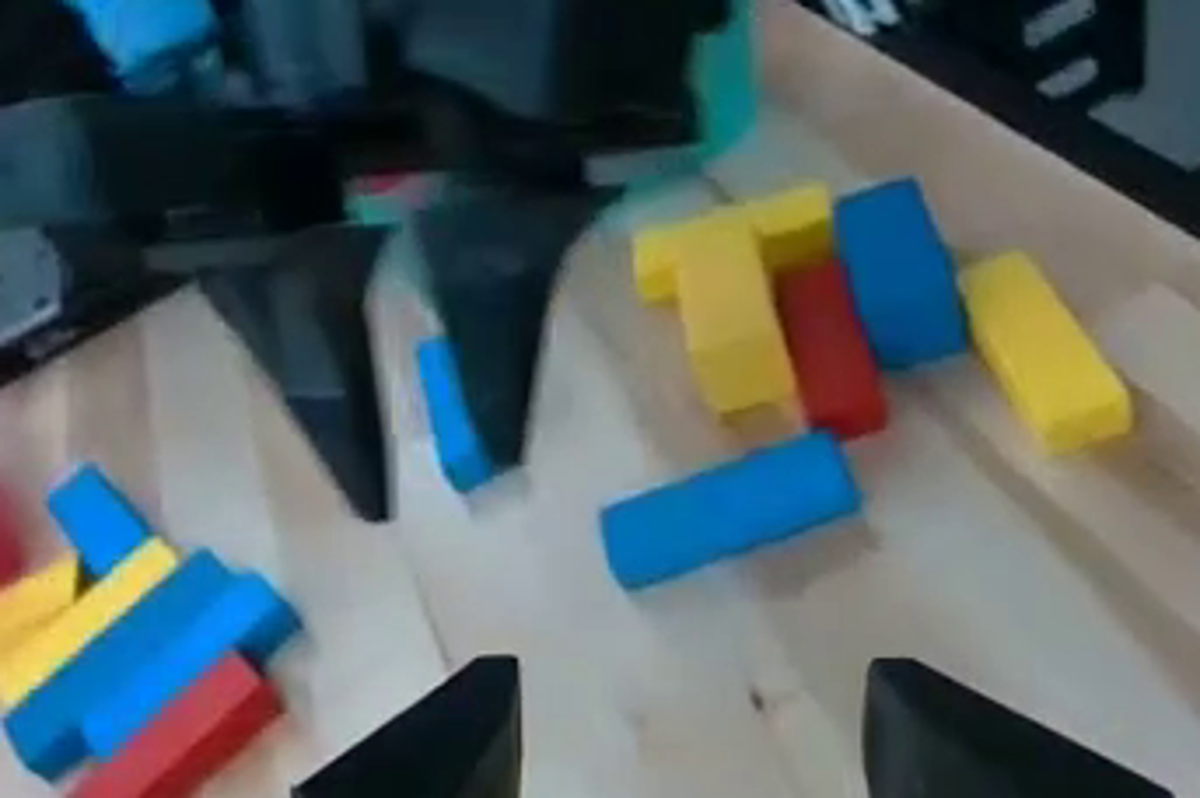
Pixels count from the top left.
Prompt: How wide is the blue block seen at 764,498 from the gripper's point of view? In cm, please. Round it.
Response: Roughly 3 cm.

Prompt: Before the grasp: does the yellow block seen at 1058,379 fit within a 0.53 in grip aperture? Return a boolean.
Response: false

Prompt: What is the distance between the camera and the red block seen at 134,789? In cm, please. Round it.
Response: It's 34 cm away.

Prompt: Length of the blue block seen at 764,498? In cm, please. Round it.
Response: Maybe 7 cm.

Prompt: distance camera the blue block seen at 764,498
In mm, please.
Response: The blue block seen at 764,498 sits about 331 mm away.

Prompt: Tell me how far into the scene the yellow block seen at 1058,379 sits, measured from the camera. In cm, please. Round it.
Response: 32 cm or so.

